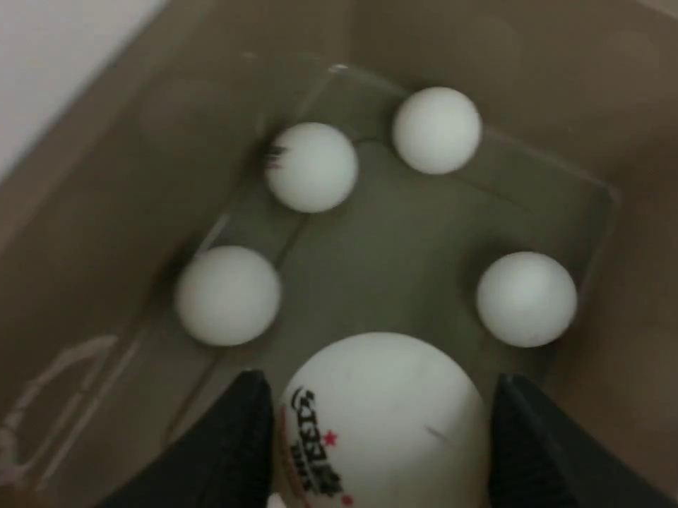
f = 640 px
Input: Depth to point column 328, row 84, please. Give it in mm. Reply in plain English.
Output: 336 millimeters, roughly.
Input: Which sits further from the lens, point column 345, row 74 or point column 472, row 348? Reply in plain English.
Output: The farther one is point column 345, row 74.
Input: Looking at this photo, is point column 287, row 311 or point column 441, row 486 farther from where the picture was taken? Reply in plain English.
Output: Point column 287, row 311 is deeper.
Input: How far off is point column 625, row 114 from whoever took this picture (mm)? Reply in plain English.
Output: 302 millimeters.
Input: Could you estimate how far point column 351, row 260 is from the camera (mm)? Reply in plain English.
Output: Its depth is about 298 millimeters.
